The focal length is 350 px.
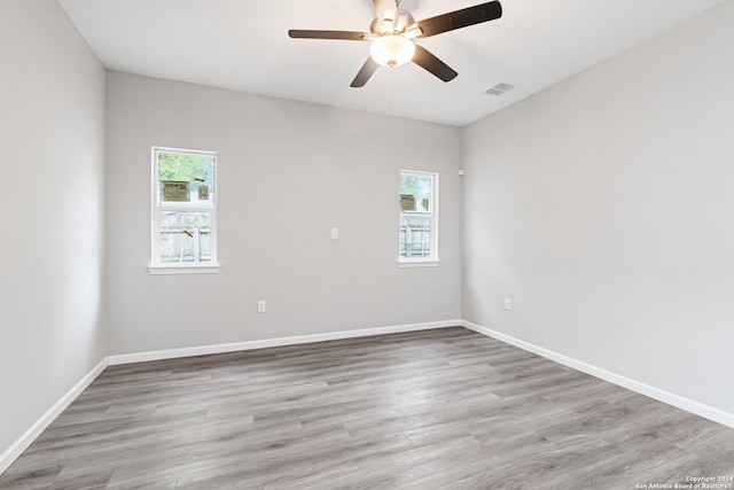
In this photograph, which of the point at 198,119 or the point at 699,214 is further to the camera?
the point at 198,119

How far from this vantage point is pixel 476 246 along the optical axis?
449cm

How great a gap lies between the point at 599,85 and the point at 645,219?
124 centimetres

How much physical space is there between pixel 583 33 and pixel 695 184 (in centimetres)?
134

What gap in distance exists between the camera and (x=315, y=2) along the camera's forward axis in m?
2.27

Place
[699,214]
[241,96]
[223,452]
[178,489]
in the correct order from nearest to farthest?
[178,489]
[223,452]
[699,214]
[241,96]

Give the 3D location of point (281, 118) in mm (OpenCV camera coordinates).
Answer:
(-935, -1380, 3795)

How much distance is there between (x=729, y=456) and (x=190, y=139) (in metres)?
4.61

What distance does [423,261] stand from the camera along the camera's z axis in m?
4.55

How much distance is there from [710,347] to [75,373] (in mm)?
4465

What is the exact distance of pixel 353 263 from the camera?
163 inches

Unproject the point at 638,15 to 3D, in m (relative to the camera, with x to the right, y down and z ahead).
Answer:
(1.85, -1.57, 2.37)

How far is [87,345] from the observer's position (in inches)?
110

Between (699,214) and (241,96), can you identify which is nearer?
(699,214)

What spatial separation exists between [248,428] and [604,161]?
3417 mm

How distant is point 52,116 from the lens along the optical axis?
7.34ft

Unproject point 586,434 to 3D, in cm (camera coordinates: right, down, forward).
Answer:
(133, 115, 210)

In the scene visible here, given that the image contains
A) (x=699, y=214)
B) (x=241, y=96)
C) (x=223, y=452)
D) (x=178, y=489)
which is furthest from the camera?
(x=241, y=96)

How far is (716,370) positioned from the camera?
2.29m

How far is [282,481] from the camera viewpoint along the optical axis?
5.56ft

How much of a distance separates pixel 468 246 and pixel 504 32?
8.58 ft

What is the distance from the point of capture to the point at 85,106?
8.96 feet

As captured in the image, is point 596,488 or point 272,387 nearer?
point 596,488
